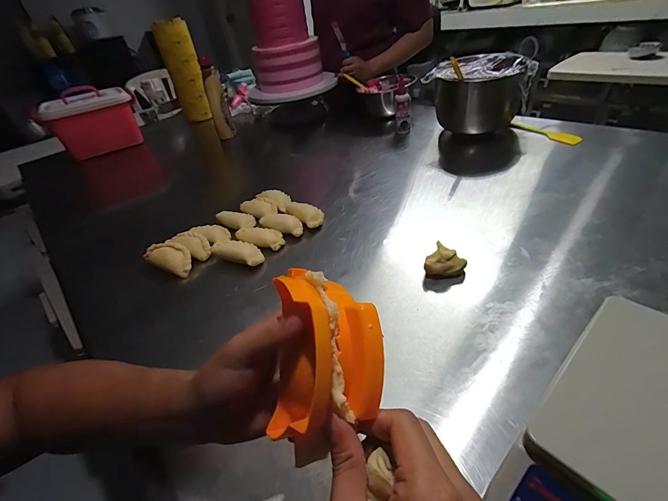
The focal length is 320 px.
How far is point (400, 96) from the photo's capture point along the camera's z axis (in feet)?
2.642

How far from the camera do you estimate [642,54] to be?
167.8cm

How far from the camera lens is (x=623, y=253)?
420mm

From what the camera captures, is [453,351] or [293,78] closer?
[453,351]

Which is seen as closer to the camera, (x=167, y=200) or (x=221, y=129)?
(x=221, y=129)

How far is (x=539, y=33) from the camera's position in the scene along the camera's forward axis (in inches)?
86.16

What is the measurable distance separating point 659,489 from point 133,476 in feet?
4.465

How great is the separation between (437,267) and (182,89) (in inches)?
49.73

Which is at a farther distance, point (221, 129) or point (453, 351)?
point (221, 129)

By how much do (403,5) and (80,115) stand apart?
1.039 m

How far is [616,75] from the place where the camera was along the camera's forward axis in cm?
164.2

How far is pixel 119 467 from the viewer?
42.92 inches

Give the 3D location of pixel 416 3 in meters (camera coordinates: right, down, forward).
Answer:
(0.253, -0.760, 0.998)

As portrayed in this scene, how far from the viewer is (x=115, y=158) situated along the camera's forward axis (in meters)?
1.093

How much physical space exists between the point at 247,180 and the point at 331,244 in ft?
2.634

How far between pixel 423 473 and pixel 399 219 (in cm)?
43.8

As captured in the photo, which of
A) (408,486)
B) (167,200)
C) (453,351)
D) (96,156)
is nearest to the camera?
(408,486)

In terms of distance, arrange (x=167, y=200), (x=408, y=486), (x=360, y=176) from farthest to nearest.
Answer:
(x=167, y=200), (x=360, y=176), (x=408, y=486)

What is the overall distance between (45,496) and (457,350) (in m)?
1.383

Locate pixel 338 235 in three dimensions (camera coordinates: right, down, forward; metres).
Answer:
(0.008, -0.026, 0.546)

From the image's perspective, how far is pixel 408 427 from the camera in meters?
0.175

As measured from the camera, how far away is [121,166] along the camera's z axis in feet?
3.674

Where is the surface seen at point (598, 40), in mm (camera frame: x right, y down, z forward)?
(1694, -1345, 2077)
